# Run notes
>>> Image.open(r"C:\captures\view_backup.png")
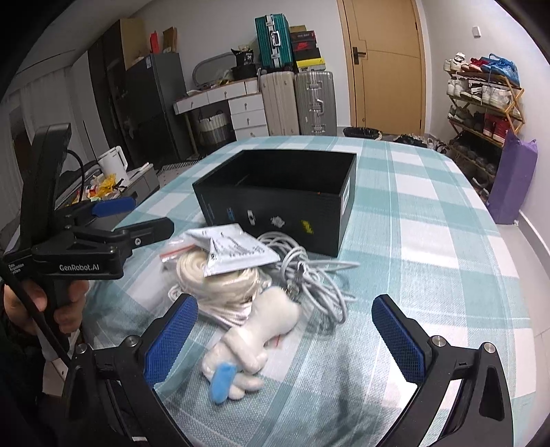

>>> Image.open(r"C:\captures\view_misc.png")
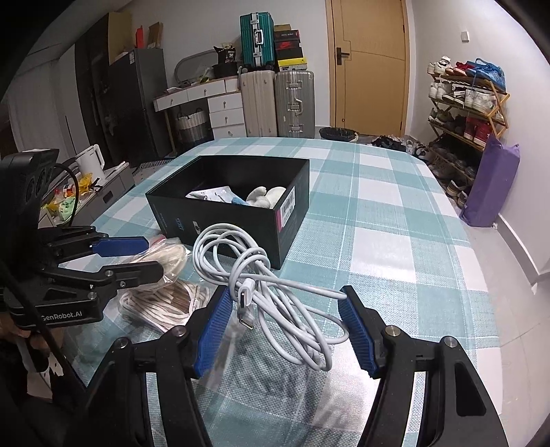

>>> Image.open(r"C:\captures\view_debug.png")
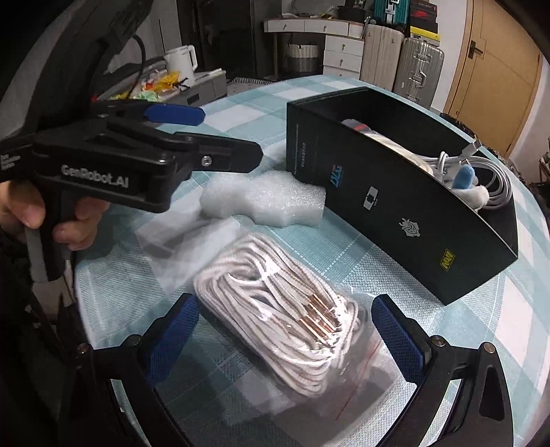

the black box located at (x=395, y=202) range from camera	4 inches
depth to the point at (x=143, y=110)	5 inches
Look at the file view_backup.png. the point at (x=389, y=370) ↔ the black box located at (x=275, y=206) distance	7 inches
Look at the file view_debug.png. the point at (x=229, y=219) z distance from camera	6 inches
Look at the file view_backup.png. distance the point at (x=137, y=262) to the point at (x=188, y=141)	93 inches
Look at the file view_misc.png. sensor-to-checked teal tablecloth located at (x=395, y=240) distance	9 inches
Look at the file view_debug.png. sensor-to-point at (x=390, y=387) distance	4 inches
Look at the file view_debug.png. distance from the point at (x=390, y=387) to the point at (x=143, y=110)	11 inches
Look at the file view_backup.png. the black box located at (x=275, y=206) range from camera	8 inches
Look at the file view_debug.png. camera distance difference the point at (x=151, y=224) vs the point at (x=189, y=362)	2 inches
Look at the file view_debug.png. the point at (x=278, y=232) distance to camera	6 inches
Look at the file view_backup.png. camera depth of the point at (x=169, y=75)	62 inches
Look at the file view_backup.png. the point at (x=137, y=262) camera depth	10 inches
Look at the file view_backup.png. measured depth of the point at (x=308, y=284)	6 inches
